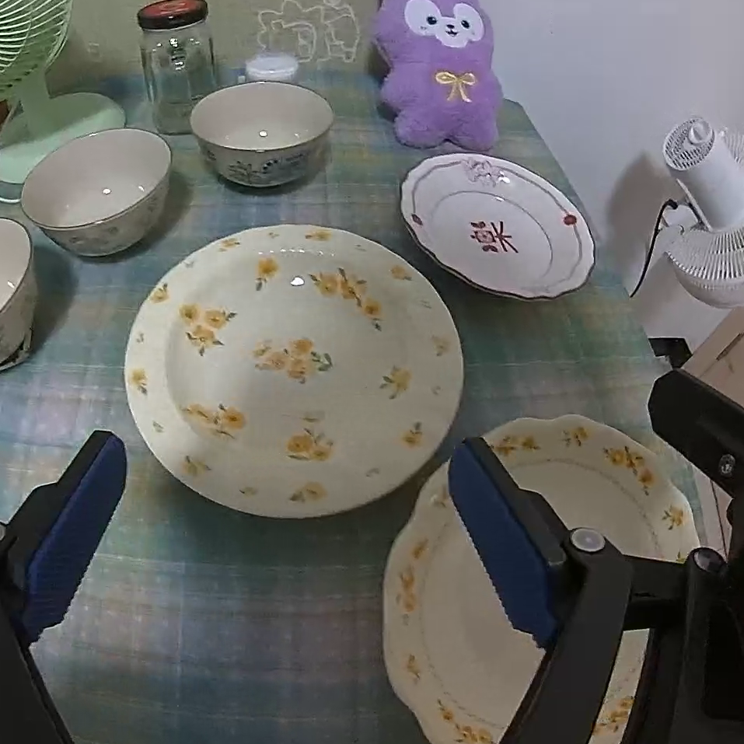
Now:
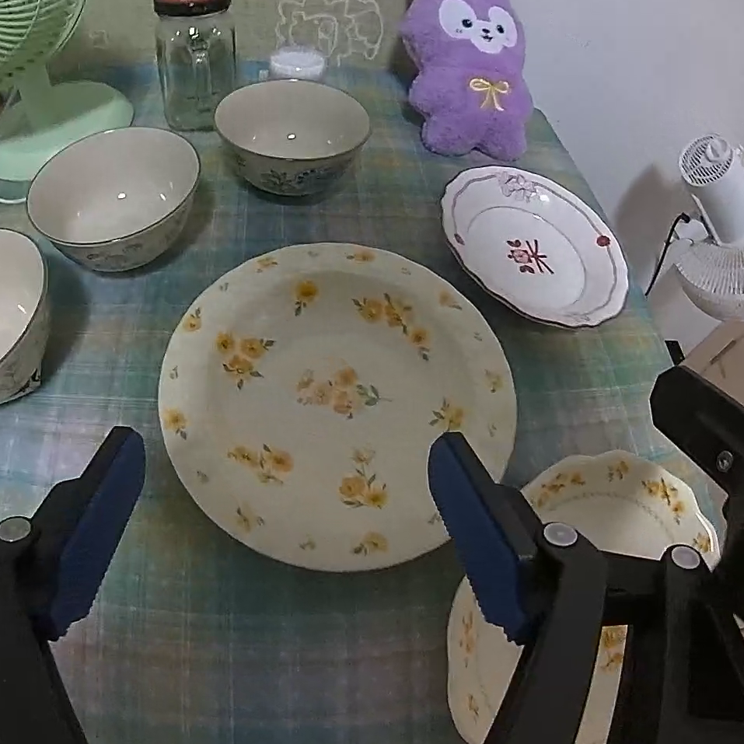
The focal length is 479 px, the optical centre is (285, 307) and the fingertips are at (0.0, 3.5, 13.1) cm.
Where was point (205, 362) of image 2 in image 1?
[169, 330]
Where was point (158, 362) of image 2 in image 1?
[128, 331]
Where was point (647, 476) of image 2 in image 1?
[609, 443]
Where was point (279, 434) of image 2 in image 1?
[235, 395]
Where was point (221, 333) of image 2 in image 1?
[185, 304]
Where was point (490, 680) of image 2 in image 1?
[437, 642]
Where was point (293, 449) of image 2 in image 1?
[247, 409]
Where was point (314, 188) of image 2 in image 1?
[281, 178]
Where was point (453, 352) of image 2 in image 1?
[403, 321]
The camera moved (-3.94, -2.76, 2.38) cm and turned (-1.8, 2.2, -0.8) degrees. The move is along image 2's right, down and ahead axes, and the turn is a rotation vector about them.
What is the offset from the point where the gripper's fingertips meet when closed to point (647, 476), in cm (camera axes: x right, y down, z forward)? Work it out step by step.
Same point in image 1: (609, 443)
Lens distortion: too large to triangulate
Estimated depth ≈ 22.3 cm
Right of the camera ≈ 22.7 cm
Down from the camera ≈ 10.6 cm
From the fingertips = (right, down, depth) - fingertips = (22.7, 10.6, 22.3) - (0.0, 3.5, 13.1) = (22.7, 7.1, 9.2) cm
Would closing now pinch that exact spot? no
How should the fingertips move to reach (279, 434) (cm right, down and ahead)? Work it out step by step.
Same point in image 1: (235, 395)
Lens distortion: small
With the camera's turn undone = (235, 395) rotated by (1.8, -2.2, 0.8) degrees = (216, 379)
Parallax in x = 216 - 279 = -63 px
Pixels from centre = 216 - 285 = -69 px
Depth = (focal length * move right - pixels from centre * move ahead) / parallax = (479 * (-3.94) - (-69) * 2.38) / (-63) = (-1887.26 - (-164.22)) / (-63) = -1723.04 / (-63) = 27.3 cm
Right of the camera ≈ -0.4 cm
Down from the camera ≈ 7.4 cm
From the fingertips = (right, down, depth) - fingertips = (-0.4, 7.4, 27.3) - (0.0, 3.5, 13.1) = (-0.4, 3.9, 14.2) cm
Would closing now pinch that exact spot? no
